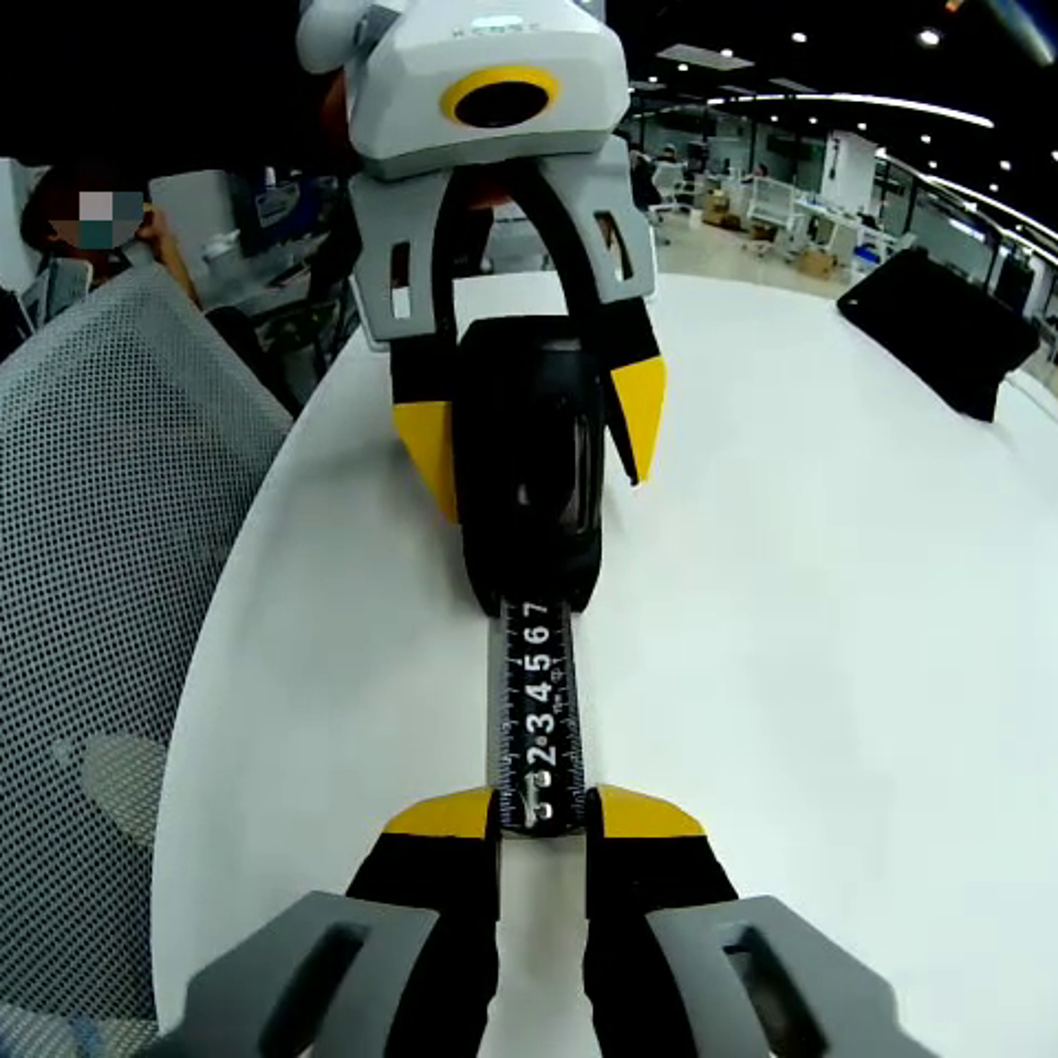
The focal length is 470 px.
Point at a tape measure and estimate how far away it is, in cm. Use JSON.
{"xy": [536, 748], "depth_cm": 12.2}
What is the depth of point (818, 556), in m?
0.18
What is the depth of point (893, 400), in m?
0.28
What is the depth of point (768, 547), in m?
0.18
